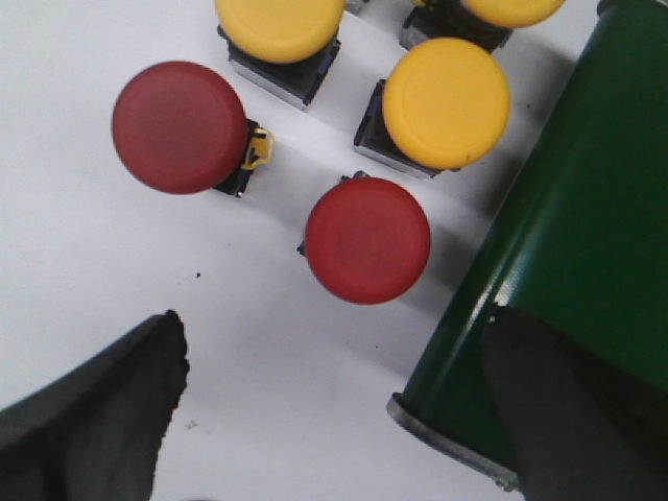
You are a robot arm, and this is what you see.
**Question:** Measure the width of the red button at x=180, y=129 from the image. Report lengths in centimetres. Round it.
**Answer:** Approximately 4 centimetres.

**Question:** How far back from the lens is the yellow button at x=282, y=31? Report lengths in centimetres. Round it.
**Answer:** It's about 15 centimetres away.

